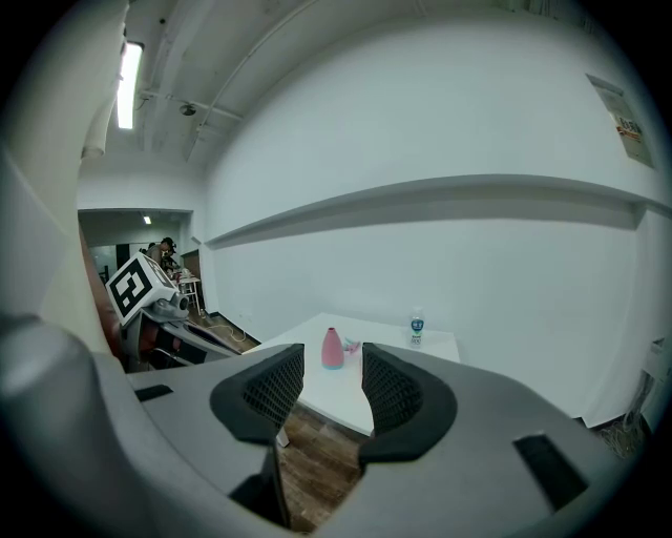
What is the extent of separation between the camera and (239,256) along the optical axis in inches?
75.88

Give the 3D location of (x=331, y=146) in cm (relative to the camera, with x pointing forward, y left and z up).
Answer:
(82.5, 1.6, 74.1)

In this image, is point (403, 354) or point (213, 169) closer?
point (403, 354)

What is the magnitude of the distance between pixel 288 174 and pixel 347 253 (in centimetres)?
73.0

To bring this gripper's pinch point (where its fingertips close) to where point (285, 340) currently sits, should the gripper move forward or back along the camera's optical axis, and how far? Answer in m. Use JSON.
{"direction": "forward", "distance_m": 0.619}

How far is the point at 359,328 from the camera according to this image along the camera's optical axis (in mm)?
844

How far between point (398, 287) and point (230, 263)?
91.21 inches

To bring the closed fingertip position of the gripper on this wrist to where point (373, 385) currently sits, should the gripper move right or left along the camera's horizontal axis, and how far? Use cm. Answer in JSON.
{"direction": "right", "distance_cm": 3.4}

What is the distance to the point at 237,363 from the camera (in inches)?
2.73

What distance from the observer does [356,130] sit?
0.724 meters

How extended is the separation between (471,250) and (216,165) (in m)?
3.407

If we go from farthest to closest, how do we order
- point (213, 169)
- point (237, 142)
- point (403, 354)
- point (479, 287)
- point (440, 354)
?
point (213, 169) → point (237, 142) → point (479, 287) → point (440, 354) → point (403, 354)

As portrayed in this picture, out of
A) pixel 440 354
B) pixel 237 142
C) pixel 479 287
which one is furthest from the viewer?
pixel 237 142

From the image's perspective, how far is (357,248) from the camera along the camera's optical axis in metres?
0.970

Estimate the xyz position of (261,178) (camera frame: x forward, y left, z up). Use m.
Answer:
(1.248, 0.646, 0.817)

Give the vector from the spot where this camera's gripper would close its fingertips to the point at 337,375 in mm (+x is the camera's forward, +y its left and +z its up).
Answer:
(387, -20, -318)

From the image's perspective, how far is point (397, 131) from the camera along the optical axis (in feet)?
1.998

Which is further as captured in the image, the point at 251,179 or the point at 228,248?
the point at 228,248

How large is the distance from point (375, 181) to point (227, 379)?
33.37 inches

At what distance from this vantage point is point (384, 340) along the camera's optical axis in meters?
0.693

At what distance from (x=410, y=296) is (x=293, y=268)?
0.926 m

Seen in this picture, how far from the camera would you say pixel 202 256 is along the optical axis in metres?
2.629

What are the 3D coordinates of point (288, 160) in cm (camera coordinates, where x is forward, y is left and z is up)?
(103.9, 34.3, 81.9)

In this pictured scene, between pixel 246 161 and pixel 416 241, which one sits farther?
pixel 246 161

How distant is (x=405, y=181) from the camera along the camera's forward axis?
0.628m

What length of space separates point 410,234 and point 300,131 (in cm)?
106.7

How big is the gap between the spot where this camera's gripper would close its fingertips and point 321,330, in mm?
785
